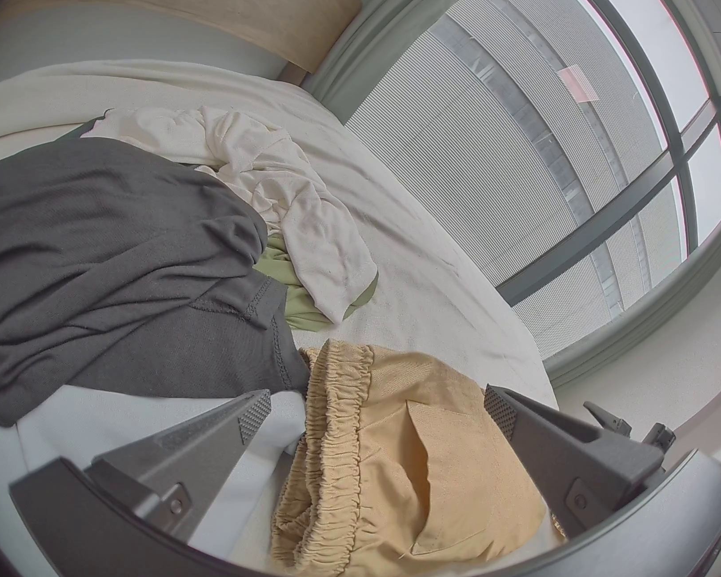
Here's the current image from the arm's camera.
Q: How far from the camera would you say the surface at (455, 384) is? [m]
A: The surface at (455, 384) sits about 0.183 m away.
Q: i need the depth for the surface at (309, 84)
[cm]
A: Looks like 78.2 cm.
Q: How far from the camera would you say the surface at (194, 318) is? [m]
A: I'd say 0.116 m.
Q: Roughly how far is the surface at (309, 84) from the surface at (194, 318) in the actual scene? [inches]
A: I get 44.6 in.
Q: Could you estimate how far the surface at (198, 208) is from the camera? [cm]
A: Close to 13.5 cm.
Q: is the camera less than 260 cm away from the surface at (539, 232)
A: Yes
